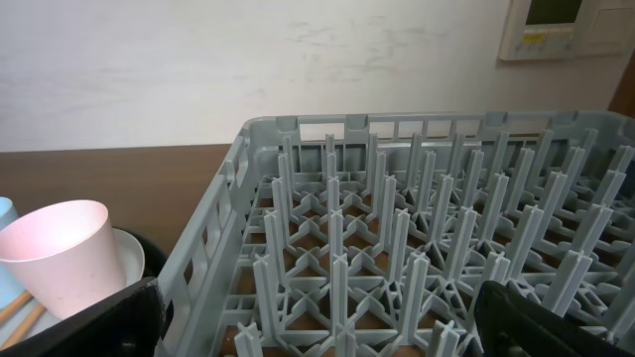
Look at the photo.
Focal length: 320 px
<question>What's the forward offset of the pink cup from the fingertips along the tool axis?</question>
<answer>The pink cup: 16.0 cm.</answer>
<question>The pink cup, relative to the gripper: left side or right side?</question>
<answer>Left, I think.</answer>
